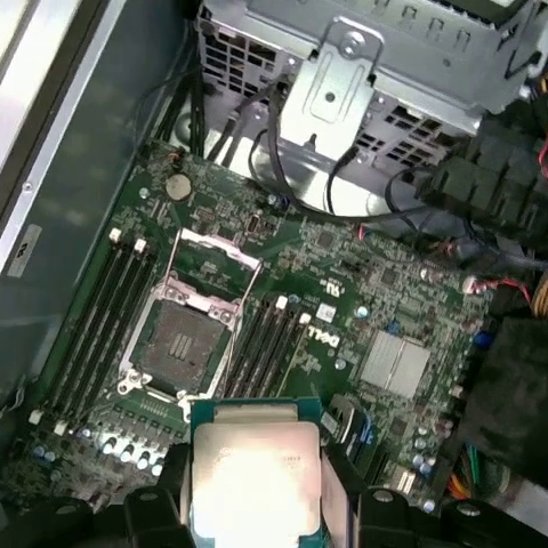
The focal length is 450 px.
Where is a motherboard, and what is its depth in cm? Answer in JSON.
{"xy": [216, 293], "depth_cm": 35.5}
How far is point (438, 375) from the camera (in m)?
0.36
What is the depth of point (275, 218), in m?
0.36
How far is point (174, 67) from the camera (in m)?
0.36
